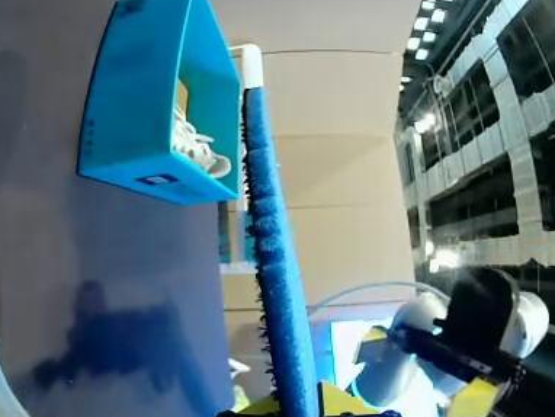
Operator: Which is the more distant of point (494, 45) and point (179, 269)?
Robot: Point (494, 45).
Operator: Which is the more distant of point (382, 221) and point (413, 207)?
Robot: Point (413, 207).
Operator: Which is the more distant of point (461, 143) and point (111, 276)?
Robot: Point (461, 143).
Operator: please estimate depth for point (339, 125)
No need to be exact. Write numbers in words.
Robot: Two hundred sixty-three centimetres.
